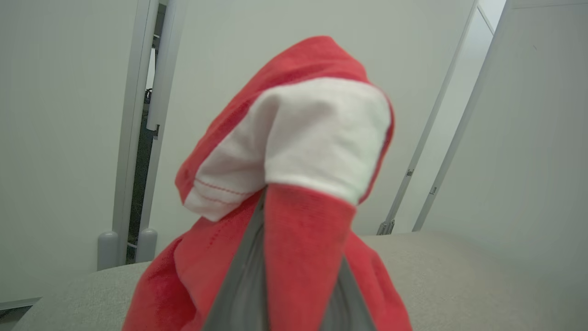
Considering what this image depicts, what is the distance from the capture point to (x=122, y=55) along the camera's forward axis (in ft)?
1.299

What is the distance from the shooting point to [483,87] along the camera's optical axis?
813mm

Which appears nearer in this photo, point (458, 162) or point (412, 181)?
point (458, 162)

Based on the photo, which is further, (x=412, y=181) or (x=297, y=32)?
(x=412, y=181)

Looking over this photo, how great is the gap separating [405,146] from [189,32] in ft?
3.033

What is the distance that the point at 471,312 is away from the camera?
35.1cm

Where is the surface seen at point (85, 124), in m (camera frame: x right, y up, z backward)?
(-0.383, 0.076, -0.404)

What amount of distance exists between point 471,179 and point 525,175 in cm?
16.7

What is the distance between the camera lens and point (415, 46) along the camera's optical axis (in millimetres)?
776

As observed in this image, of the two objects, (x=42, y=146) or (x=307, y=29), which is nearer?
(x=42, y=146)

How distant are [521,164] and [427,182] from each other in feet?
1.184

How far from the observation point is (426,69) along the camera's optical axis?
0.859 m

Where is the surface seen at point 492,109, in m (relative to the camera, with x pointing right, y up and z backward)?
(0.730, 0.202, -0.783)

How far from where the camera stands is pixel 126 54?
1.306 ft

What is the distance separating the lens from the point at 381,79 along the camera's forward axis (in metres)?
0.751

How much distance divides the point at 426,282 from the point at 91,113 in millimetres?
689

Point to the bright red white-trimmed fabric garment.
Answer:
[317, 134]

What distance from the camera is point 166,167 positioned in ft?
1.682
